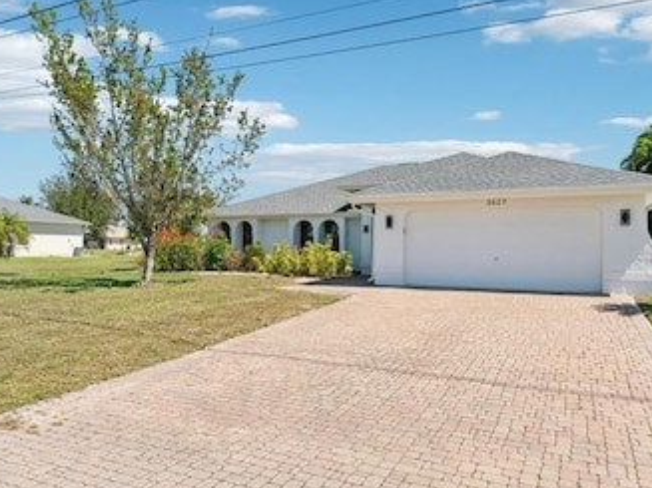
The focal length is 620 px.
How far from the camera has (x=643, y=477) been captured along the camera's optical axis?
4.70m

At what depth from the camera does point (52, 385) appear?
7308 millimetres

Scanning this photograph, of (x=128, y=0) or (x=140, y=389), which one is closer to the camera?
(x=140, y=389)

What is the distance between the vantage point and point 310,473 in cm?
475

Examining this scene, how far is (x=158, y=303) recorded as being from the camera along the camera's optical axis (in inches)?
576

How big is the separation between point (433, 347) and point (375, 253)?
32.6 ft

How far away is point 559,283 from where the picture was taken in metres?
17.0

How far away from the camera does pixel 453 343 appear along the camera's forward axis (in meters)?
9.85

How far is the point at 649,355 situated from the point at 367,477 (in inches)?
238

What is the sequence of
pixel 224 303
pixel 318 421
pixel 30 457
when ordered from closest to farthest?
1. pixel 30 457
2. pixel 318 421
3. pixel 224 303

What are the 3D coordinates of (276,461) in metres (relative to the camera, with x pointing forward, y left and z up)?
(4.99, 0.40, -1.74)

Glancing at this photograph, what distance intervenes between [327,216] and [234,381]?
1737 centimetres

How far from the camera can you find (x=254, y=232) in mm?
27349

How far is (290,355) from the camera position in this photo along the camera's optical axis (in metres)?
9.05

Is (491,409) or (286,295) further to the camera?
(286,295)

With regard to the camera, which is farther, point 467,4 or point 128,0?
point 128,0

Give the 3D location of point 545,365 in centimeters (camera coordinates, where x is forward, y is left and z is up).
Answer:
(830, -291, -162)

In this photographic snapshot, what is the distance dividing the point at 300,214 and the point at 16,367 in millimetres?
17647

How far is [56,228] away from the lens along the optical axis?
146 feet

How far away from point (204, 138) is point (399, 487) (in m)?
15.7

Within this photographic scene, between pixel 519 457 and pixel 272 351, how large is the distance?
4878 millimetres

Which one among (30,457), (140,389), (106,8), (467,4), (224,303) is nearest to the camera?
(30,457)

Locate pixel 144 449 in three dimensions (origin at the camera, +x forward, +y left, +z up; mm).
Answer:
(5298, 1548, -1750)
